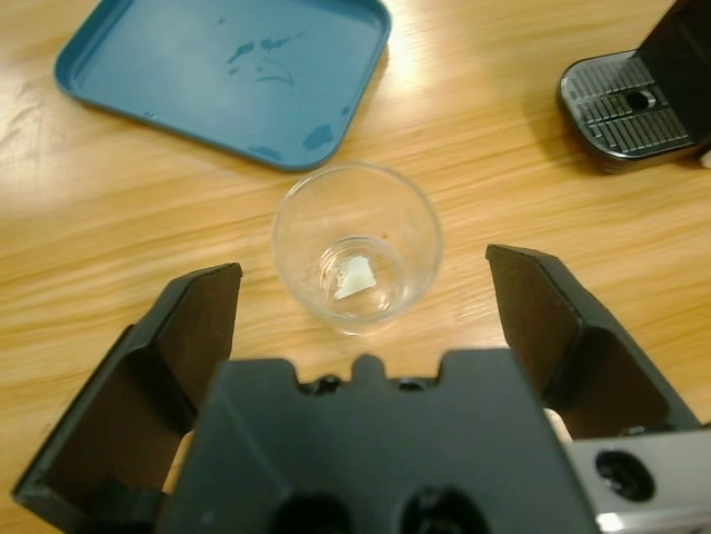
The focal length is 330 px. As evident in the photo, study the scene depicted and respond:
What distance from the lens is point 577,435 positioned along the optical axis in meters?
0.08

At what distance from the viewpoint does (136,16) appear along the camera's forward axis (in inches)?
10.69

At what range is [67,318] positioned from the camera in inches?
8.32

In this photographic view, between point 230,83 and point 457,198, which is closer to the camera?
point 457,198

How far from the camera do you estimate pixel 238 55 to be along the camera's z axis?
260 mm

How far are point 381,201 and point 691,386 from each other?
230mm

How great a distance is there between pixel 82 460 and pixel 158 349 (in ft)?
0.08

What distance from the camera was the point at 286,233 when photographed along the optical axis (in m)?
0.22

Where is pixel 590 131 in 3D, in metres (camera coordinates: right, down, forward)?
(0.150, -0.103, 0.216)

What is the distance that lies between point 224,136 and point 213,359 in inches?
8.03

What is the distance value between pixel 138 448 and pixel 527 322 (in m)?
0.10

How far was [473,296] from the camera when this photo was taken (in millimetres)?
215

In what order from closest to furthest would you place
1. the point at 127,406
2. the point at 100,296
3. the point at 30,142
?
the point at 127,406, the point at 100,296, the point at 30,142

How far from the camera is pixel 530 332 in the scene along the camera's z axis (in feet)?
0.31

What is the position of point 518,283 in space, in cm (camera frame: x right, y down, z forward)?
(4.7, -0.2, 10.1)

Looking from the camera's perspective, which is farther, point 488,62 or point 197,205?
point 488,62

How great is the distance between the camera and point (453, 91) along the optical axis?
25.3cm
